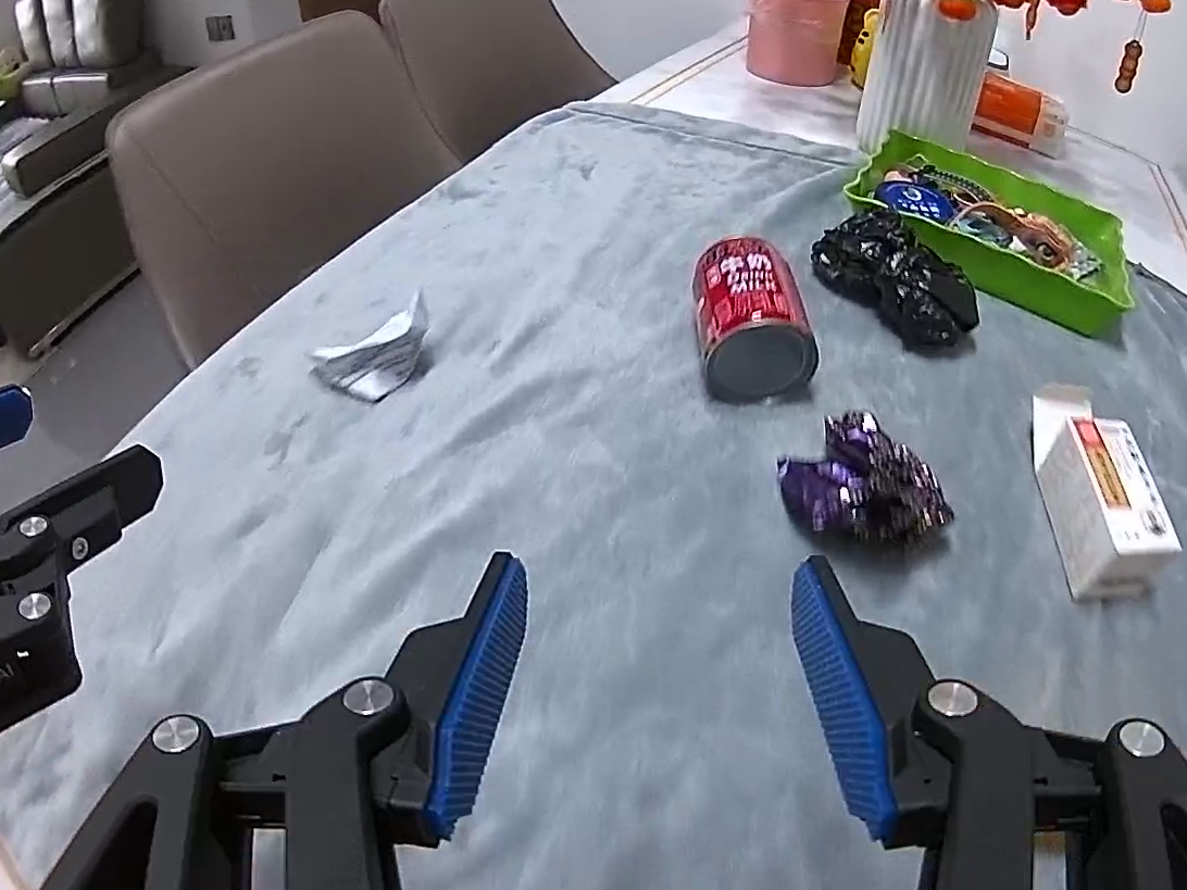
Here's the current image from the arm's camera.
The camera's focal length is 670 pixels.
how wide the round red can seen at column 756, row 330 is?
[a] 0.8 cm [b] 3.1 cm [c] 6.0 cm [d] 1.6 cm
[c] 6.0 cm

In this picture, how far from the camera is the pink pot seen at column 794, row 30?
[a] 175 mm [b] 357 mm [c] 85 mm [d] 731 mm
[d] 731 mm

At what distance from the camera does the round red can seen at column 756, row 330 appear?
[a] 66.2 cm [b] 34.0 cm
[b] 34.0 cm

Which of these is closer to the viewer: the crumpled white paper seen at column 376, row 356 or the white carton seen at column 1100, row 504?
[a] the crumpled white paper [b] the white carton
[b] the white carton

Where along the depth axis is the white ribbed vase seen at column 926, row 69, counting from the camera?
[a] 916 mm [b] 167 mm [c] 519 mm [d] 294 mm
[c] 519 mm

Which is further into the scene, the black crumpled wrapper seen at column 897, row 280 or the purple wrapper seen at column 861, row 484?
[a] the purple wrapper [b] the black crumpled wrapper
[b] the black crumpled wrapper

